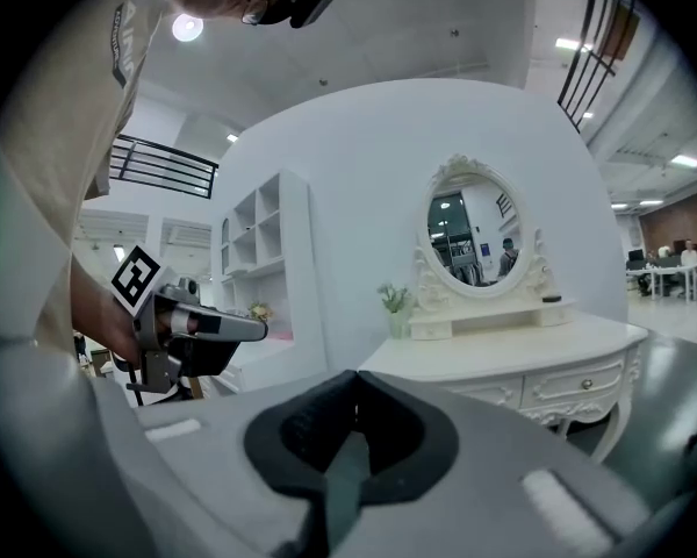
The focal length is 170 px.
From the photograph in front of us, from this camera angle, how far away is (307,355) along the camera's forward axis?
1076 millimetres

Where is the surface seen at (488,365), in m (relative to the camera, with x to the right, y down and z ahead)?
(0.396, 0.246, 0.383)

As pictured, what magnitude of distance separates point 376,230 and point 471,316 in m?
0.678

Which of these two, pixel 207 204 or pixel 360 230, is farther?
pixel 207 204

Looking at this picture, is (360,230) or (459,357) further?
(360,230)

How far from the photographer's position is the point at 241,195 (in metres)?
1.856

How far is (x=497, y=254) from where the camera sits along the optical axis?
696mm

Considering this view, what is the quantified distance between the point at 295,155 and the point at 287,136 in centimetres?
36.7

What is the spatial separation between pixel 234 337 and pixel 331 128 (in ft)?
5.426

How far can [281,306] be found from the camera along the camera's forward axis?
1379 mm

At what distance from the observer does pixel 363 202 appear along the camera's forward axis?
1.058 m

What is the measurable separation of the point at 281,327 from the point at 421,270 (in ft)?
3.772

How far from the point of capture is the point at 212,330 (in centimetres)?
16.9

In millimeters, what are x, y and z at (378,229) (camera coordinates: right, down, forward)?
(173, -292, 1006)

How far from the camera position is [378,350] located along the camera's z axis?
70.6 centimetres

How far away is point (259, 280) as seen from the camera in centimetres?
154.0

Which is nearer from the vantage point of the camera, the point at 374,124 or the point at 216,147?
the point at 374,124

